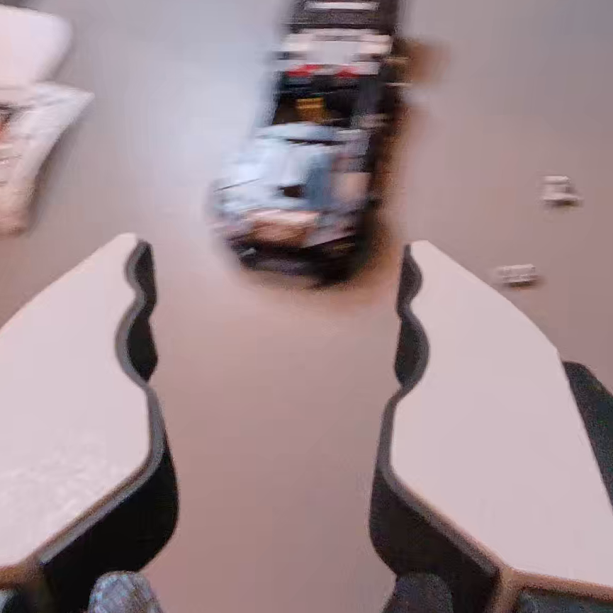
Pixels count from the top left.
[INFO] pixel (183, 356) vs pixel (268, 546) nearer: pixel (268, 546)
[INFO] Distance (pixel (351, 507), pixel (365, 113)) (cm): 17.6
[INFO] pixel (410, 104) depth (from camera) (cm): 29.7
